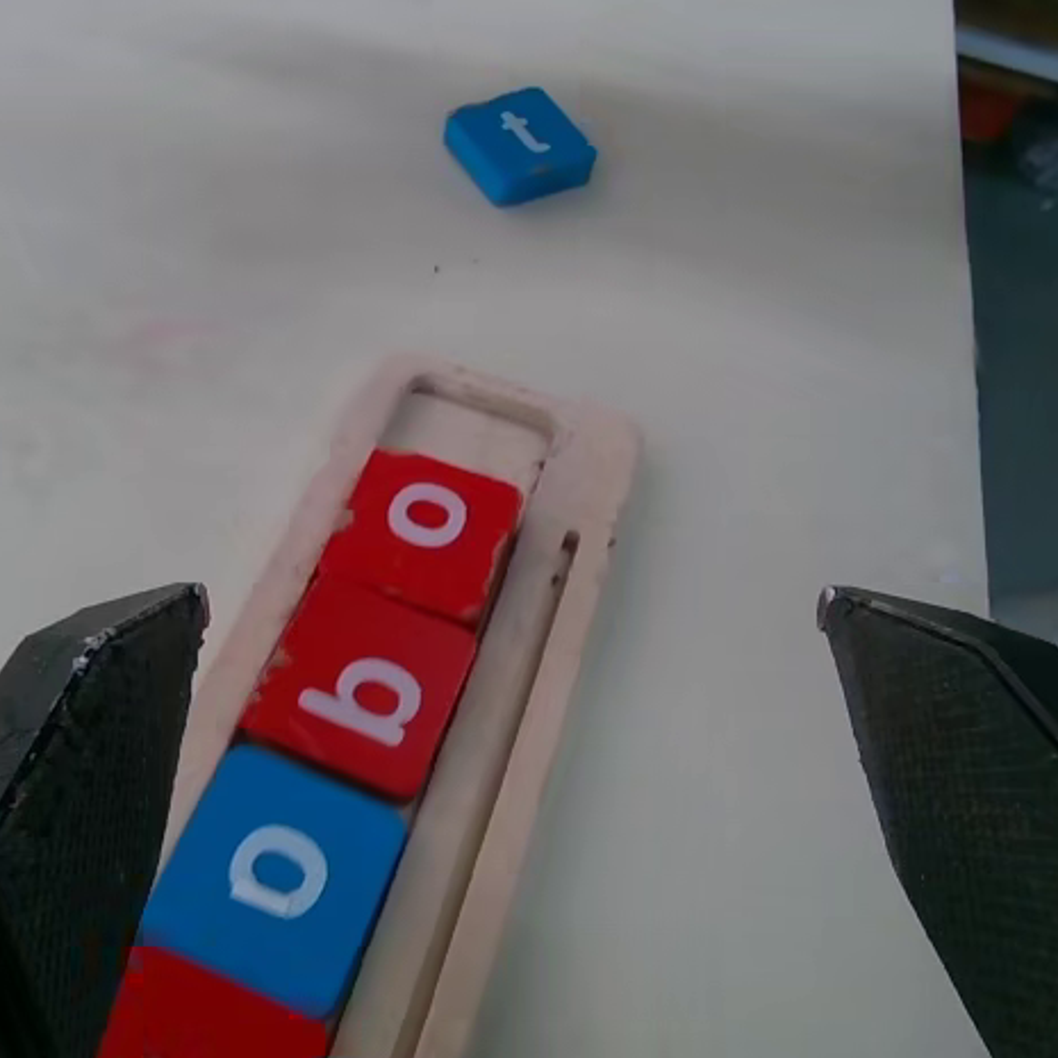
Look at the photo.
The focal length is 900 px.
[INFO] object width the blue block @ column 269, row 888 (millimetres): 31
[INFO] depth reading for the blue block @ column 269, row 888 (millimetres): 130
